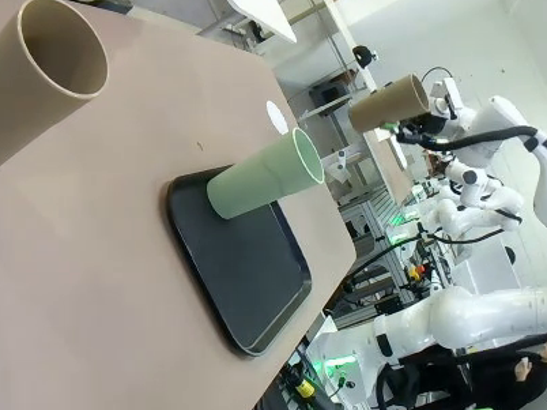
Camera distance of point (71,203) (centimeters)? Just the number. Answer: 47.3
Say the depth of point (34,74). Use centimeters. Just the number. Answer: 27.3
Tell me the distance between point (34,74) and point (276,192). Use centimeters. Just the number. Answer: 43.7
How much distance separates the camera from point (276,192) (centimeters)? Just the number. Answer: 67.8
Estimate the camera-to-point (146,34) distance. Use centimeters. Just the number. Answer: 75.8
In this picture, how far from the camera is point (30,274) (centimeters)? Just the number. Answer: 39.4
